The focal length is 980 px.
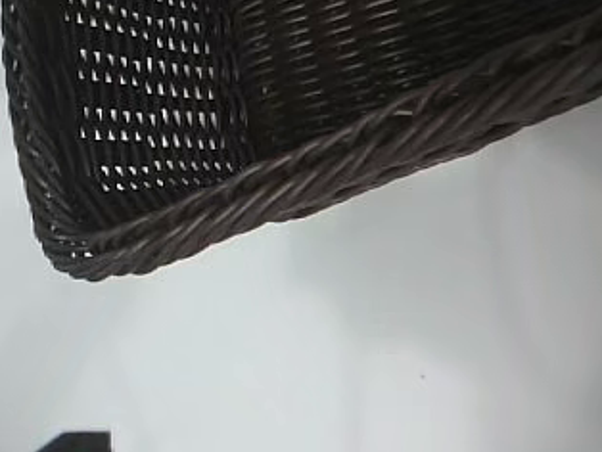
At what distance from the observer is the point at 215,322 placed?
0.399 metres

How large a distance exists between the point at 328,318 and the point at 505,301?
0.237 feet

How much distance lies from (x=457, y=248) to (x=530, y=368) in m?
0.050

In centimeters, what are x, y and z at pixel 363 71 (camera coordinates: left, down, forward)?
(-2.3, -5.7, 36.4)

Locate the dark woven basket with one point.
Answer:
[424,96]

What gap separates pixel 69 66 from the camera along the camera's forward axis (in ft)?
1.145

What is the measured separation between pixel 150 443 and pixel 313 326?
93 millimetres

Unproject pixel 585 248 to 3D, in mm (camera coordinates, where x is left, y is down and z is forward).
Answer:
(-92, 7, 310)

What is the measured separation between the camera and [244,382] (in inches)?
15.13

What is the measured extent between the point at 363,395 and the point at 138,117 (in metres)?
0.131

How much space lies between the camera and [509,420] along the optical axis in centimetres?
31.5

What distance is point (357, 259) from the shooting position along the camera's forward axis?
1.188 feet

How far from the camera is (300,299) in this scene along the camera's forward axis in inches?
14.74

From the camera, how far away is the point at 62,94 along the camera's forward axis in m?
0.346

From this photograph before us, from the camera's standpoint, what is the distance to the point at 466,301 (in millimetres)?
331
